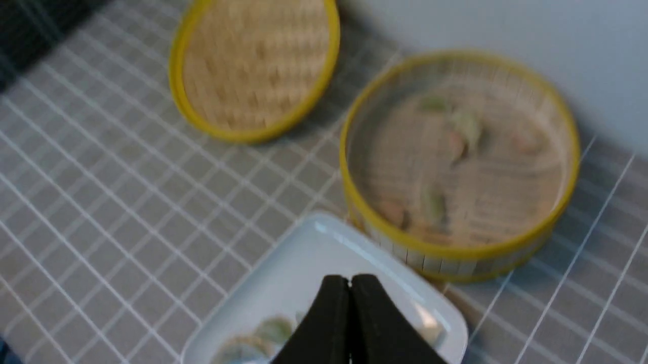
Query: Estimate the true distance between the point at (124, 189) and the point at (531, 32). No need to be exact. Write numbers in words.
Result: Fifty-seven centimetres.
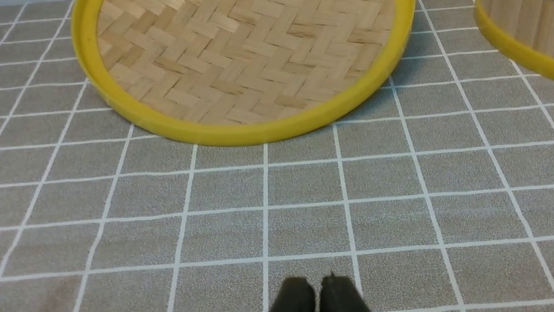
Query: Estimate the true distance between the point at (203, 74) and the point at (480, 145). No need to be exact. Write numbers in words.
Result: Twenty centimetres.
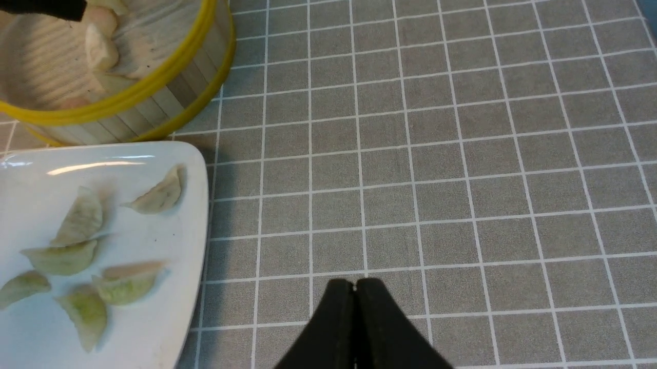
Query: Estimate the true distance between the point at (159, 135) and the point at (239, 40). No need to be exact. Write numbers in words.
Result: Fourteen centimetres.
